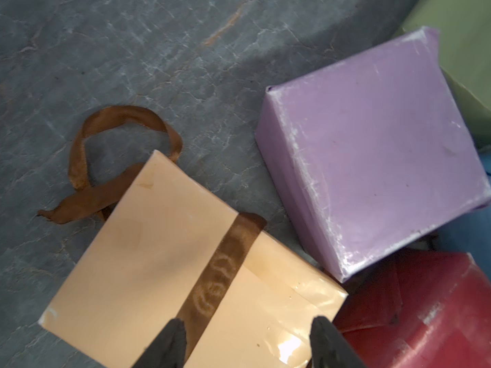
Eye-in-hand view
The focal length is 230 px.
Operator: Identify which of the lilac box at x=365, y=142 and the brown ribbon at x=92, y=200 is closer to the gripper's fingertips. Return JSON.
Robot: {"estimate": "lilac box"}
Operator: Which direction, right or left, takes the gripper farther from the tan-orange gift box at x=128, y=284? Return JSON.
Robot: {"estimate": "right"}
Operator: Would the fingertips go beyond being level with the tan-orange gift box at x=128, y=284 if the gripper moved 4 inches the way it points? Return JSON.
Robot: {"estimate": true}
